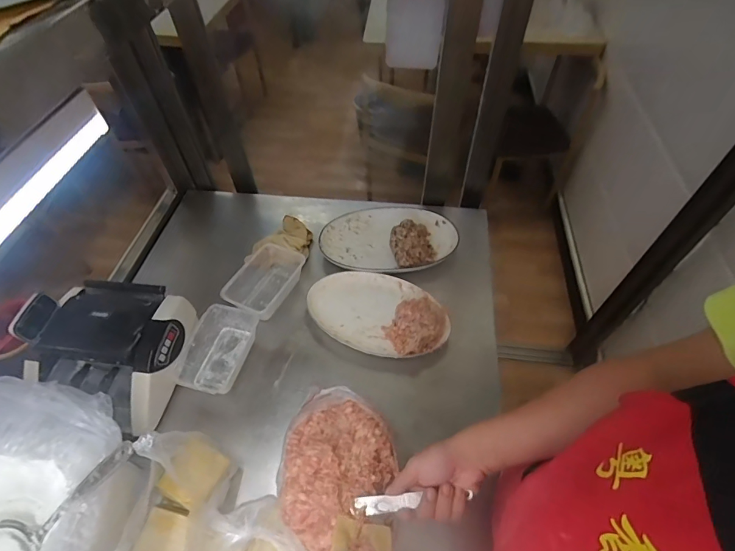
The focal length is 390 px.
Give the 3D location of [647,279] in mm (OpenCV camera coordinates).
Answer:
(832, 12, 1186)

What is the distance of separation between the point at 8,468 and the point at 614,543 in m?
0.677

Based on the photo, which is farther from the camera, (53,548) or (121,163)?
(121,163)

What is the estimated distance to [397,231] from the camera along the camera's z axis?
0.885 m

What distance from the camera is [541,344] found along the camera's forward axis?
163.0 centimetres

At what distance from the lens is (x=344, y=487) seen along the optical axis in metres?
0.533

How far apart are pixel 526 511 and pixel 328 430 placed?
12.12 inches

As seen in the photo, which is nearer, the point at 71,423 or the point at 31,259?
the point at 71,423

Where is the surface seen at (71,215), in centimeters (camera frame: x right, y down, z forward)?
(-144.4, -29.2, 188.8)

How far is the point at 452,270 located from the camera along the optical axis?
0.881 m

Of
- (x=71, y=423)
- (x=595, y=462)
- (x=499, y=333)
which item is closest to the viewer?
(x=595, y=462)

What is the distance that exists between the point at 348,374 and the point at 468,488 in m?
0.313

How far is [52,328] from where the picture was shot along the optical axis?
639 millimetres

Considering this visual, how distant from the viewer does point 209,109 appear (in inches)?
36.73

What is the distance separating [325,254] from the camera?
0.878m

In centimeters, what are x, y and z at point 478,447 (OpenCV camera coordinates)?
(13.3, 20.7, 46.9)

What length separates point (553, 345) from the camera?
1.632m

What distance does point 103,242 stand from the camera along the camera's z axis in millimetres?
2043

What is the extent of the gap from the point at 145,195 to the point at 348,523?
2.198m

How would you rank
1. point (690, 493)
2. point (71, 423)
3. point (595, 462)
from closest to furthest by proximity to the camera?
point (690, 493)
point (595, 462)
point (71, 423)

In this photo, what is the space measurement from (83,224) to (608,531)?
7.703 ft

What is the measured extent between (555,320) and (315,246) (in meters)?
1.292
